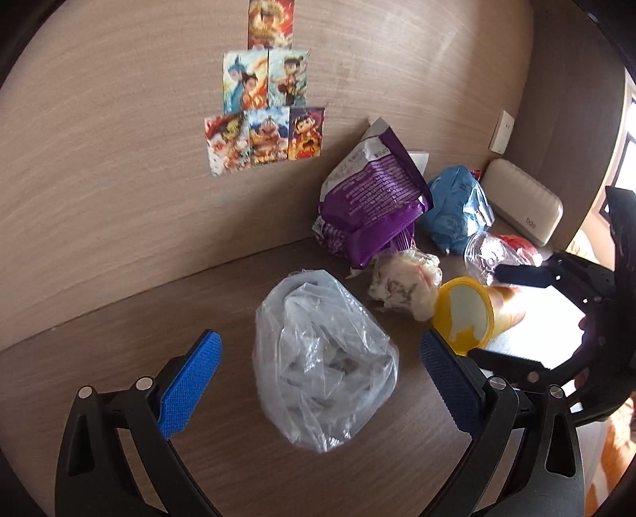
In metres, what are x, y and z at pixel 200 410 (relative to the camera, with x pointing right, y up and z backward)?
(-0.067, -0.081, -0.109)

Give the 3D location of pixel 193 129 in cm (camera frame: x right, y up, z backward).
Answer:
(-7.0, 7.7, -10.9)

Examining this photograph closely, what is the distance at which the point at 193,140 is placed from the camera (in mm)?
114

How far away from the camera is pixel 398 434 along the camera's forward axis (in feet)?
0.368

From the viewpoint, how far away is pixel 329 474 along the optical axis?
93mm

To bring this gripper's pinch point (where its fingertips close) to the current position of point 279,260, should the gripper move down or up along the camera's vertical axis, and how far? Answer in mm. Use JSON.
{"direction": "up", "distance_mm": 40}

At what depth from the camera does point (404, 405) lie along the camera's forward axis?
12.6cm

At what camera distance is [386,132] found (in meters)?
0.168

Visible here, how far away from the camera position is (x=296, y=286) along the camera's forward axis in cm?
12.5

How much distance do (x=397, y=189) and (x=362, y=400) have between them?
0.446 ft

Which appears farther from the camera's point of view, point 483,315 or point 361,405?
point 483,315

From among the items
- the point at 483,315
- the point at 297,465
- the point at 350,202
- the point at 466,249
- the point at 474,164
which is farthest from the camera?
the point at 474,164

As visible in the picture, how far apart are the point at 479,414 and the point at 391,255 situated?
0.419ft

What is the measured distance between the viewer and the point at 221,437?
0.330ft

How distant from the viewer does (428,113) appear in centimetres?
19.3

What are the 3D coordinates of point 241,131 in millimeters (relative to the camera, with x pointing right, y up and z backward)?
(-46, 82, -127)

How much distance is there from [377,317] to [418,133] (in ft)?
0.602

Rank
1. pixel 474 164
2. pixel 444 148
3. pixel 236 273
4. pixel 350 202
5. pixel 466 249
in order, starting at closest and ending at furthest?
pixel 350 202 → pixel 236 273 → pixel 466 249 → pixel 444 148 → pixel 474 164

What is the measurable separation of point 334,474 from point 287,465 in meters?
0.025

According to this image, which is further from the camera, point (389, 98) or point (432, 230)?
point (432, 230)

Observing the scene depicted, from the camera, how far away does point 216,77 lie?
95mm

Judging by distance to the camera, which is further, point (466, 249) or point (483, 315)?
point (466, 249)

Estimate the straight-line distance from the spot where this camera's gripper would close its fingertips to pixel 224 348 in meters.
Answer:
0.062

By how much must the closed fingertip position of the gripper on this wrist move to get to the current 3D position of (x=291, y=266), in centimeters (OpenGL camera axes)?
(-2.2, 3.4, -6.7)

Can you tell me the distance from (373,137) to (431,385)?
0.185 meters

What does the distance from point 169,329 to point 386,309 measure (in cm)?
15.7

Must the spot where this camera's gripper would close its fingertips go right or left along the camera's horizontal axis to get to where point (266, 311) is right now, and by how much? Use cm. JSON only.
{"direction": "left", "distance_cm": 2.5}
